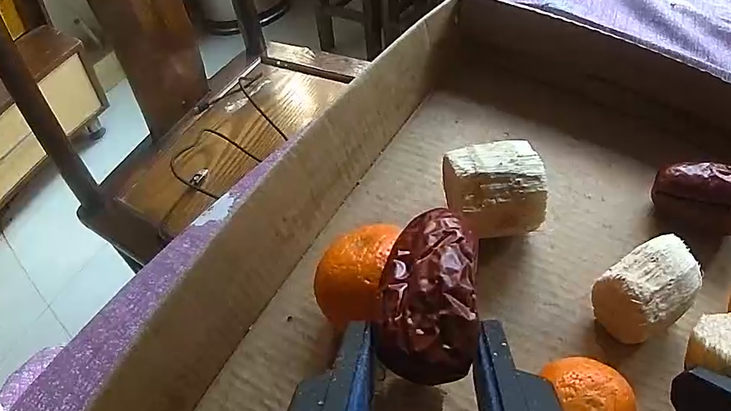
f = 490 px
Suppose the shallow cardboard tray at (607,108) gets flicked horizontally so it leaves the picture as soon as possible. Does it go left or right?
right
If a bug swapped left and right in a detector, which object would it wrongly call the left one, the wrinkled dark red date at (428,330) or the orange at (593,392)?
the orange
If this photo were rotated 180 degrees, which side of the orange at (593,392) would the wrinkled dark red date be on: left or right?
right
